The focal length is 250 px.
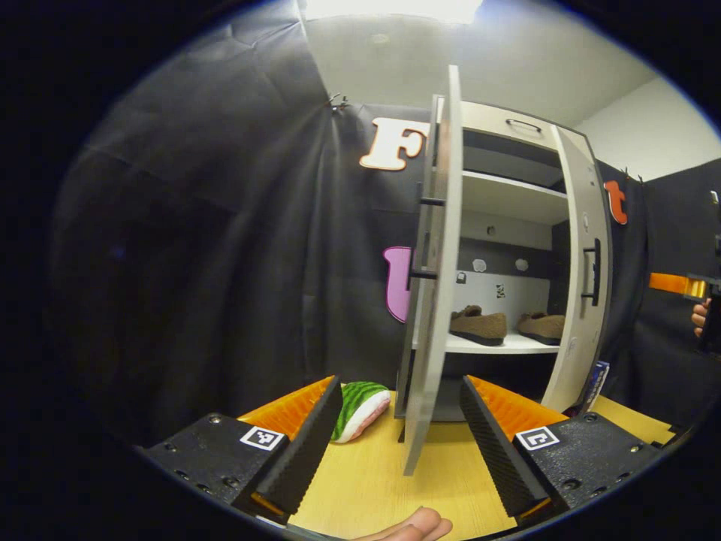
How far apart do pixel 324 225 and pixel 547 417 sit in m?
0.83

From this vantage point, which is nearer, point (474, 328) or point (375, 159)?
point (474, 328)

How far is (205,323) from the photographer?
1.470 feet

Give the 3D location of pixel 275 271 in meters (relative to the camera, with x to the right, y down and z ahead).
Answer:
(-0.249, 0.003, 0.668)

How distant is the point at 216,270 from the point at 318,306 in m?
0.40

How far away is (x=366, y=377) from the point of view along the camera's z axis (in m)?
0.81

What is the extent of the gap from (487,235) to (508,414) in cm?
71.9

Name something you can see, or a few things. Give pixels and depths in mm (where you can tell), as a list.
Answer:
- yellow wood table [387,481]
- pale grey shoe cabinet [515,225]: 659 mm
- white shelf [508,347]: 433 mm

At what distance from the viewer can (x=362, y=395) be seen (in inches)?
20.68

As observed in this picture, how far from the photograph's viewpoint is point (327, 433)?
0.327 feet

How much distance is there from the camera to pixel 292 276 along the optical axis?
28.67 inches

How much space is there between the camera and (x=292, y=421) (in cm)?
8.9

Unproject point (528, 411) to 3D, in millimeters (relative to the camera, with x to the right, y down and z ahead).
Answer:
(75, 77, 74)

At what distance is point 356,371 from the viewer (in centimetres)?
81.5

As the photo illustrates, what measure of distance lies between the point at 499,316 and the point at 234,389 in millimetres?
685

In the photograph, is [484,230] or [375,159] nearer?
[484,230]

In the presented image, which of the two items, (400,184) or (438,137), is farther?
(400,184)

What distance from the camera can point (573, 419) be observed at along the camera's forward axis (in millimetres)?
48
